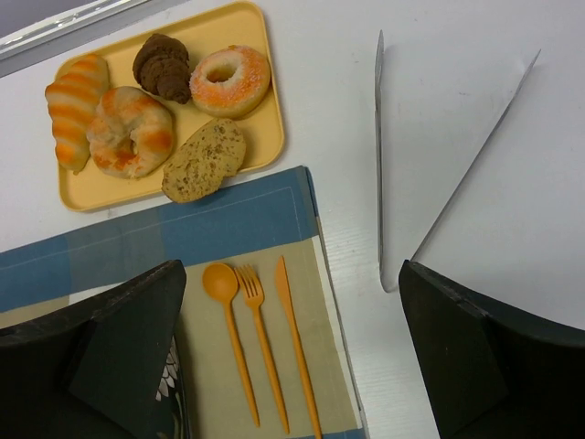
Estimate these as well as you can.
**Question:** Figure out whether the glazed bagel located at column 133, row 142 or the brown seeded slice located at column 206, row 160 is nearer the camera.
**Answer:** The nearer one is the brown seeded slice.

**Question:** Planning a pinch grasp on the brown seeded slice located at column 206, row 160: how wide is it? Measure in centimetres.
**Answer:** I'd put it at 5.9 centimetres.

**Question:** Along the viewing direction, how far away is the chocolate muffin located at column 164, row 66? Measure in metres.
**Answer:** The camera is 0.409 metres from the chocolate muffin located at column 164, row 66.

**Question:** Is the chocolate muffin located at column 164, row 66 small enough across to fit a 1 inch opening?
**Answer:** no

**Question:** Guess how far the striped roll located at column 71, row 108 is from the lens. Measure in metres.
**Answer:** 0.438 metres.

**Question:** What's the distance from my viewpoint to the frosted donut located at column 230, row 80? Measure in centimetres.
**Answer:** Looks like 40.3 centimetres.

